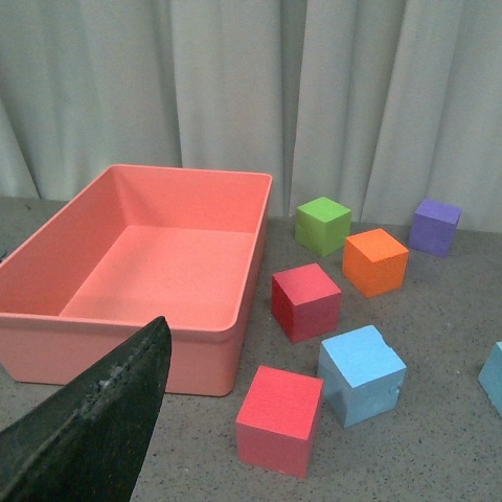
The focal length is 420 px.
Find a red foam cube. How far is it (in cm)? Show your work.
Pixel: (305, 295)
Edge pixels: (297, 268), (315, 334)
Apparent span = sqrt((315 - 297)^2 + (334 - 268)^2) = 68 px
Physical span: about 7.9 cm
Depth = focal length * physical span / apparent span = 420 * 7.9 / 68 = 48.8 cm
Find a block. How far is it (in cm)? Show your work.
Pixel: (279, 412)
Edge pixels: (265, 467), (290, 372)
Apparent span = sqrt((290 - 265)^2 + (467 - 372)^2) = 98 px
Physical span: about 8.0 cm
Depth = focal length * physical span / apparent span = 420 * 8.0 / 98 = 34.3 cm
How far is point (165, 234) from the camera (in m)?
0.642
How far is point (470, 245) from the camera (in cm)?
67.4
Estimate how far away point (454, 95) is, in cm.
61.1
